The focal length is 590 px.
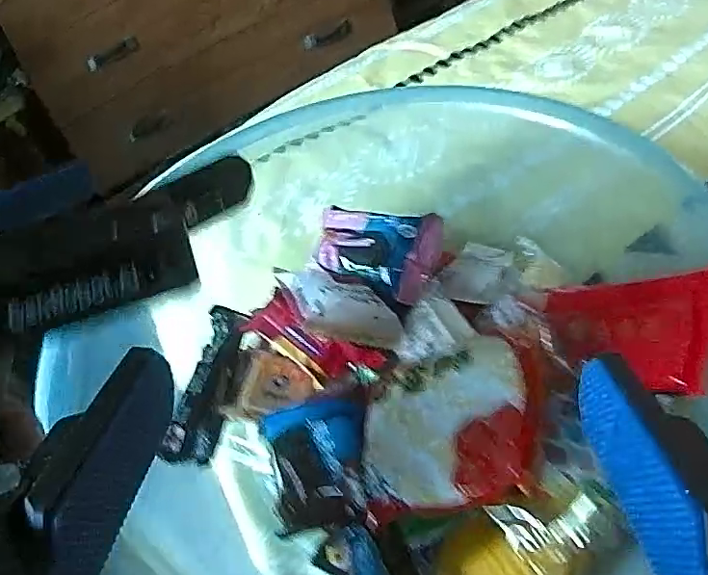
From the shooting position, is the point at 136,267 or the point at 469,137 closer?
the point at 136,267

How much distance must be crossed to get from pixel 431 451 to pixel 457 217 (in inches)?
9.09

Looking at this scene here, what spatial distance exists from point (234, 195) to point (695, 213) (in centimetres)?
22.0

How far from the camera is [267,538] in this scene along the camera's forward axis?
0.31 m

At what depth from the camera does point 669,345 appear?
23.0 cm

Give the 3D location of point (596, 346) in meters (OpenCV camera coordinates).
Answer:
(0.113, 0.030, 0.260)

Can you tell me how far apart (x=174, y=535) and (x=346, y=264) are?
19.9 cm

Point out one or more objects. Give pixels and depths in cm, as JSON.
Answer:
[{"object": "flat red sachet", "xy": [647, 323], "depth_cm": 24.5}]

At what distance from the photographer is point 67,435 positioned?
0.09 metres

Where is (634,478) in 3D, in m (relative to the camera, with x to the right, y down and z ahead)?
(0.049, 0.036, 0.093)

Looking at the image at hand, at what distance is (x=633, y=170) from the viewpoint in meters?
0.29

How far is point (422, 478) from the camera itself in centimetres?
22.6

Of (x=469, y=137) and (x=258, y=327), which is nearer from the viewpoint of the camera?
(x=258, y=327)

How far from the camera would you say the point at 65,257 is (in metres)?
0.13

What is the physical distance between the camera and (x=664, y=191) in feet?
0.91

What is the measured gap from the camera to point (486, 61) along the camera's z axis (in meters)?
0.58

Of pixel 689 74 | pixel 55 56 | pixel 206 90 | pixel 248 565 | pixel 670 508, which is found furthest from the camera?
pixel 206 90

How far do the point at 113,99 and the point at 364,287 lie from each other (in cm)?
94.5
